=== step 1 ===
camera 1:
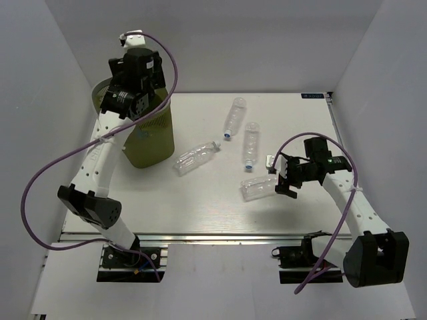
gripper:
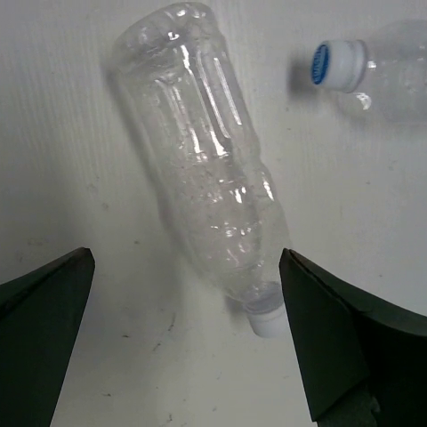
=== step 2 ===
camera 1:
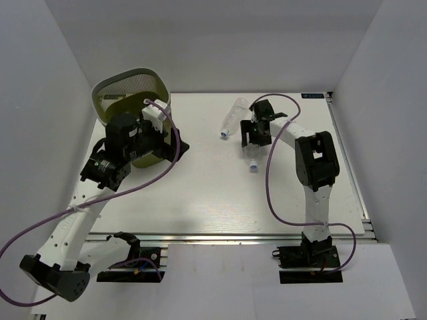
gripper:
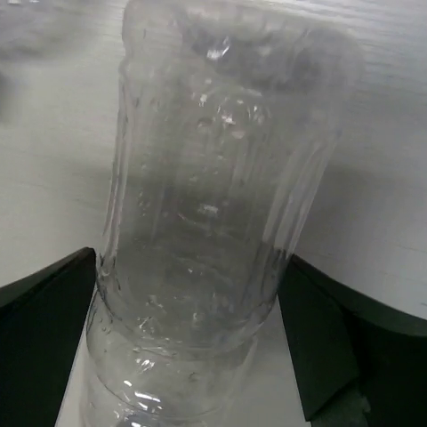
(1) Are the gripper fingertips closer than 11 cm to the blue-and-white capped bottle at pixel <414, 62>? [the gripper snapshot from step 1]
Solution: Nope.
